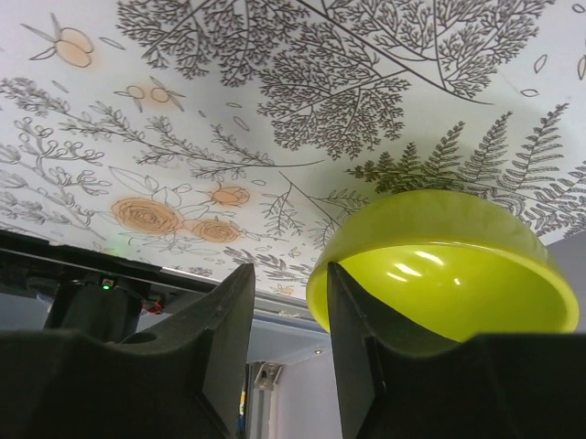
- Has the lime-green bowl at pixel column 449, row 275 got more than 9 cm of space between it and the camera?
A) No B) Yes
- B
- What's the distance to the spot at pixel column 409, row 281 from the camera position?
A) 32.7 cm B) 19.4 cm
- B
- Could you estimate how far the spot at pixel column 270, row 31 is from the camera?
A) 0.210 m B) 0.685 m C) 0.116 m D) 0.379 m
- C
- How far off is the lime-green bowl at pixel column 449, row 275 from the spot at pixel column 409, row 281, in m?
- 0.020 m
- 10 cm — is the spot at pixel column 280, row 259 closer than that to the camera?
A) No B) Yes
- A
